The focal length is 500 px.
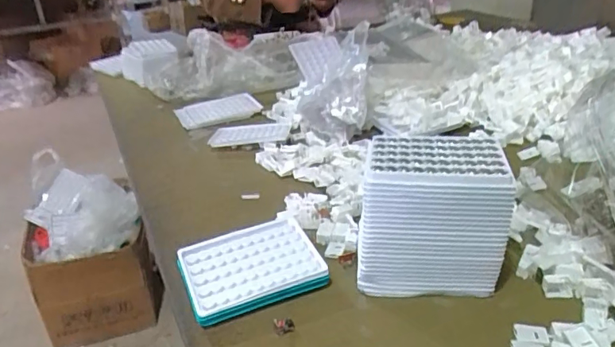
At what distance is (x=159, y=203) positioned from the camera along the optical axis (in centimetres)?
66.5

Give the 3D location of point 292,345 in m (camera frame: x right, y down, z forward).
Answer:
(-0.013, 0.150, 0.436)

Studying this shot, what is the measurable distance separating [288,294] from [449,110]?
1.577ft

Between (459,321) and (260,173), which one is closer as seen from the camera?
(459,321)

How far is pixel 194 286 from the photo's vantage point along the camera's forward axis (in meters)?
0.484

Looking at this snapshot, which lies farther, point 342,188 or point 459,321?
point 342,188

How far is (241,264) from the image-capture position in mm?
503

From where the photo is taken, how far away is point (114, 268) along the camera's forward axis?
1307 millimetres

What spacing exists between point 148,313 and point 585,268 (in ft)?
3.843

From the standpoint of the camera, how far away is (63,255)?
4.138 ft

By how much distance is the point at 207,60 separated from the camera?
3.473 ft

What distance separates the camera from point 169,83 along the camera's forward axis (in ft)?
3.356

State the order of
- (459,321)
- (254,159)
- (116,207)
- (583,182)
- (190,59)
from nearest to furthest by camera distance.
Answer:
(459,321), (583,182), (254,159), (190,59), (116,207)

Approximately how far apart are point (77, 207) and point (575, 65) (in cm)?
121.3

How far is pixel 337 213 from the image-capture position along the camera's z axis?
1.930 feet

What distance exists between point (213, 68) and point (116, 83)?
0.799 feet

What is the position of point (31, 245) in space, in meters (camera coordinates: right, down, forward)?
(-0.725, 0.189, 1.317)

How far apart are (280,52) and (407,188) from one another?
75.3cm

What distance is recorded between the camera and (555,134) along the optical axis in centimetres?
74.8

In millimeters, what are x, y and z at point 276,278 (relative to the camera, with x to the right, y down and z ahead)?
(-30, 102, 486)

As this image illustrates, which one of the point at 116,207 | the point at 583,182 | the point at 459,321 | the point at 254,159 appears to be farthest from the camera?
the point at 116,207

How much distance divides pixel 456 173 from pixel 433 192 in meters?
0.026

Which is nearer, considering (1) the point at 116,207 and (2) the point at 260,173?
(2) the point at 260,173
